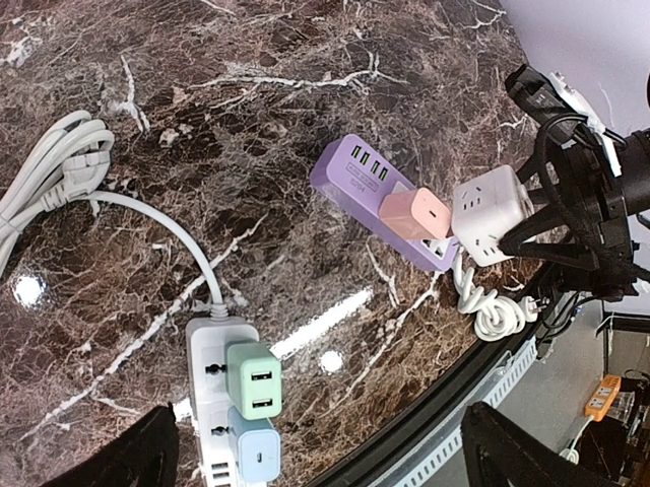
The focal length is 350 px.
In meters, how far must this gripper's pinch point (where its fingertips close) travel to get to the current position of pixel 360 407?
0.244

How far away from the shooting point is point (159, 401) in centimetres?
23.1

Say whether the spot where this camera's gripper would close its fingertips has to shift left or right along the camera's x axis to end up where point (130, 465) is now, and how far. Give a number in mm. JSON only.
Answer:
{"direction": "left", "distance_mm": 46}

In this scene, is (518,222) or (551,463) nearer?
(551,463)

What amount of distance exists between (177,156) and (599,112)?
701mm

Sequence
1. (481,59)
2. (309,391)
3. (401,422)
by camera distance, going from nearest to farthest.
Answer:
(309,391) → (401,422) → (481,59)

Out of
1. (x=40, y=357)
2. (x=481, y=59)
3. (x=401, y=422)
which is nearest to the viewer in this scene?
(x=40, y=357)

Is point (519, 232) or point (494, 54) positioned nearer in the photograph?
point (519, 232)

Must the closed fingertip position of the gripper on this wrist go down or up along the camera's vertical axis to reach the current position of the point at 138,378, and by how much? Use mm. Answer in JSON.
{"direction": "down", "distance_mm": 47}

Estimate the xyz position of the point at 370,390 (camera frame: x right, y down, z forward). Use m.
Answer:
(0.052, 0.141, 0.316)

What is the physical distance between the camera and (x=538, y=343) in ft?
1.510

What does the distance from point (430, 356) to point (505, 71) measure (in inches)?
17.25

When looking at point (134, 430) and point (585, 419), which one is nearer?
point (134, 430)

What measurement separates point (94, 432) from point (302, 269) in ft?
0.719

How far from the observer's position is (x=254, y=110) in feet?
0.886

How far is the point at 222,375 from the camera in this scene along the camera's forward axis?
0.225 meters

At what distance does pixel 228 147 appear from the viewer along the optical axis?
0.854 ft

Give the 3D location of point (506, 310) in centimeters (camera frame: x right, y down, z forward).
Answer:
(21.7, 7.6, 35.3)

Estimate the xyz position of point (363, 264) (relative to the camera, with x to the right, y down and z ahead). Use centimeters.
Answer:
(4.2, 1.8, 31.3)

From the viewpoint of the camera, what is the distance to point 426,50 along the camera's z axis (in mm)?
363

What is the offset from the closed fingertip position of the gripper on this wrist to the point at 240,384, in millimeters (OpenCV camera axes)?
(-47, 27, 97)

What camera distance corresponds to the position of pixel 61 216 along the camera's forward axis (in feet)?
0.666

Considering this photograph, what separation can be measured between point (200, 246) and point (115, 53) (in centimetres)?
17.4

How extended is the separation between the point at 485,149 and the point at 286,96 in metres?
0.273

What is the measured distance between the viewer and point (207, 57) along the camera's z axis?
0.825ft

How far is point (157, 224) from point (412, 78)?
11.94 inches

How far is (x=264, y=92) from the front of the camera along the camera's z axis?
0.274 metres
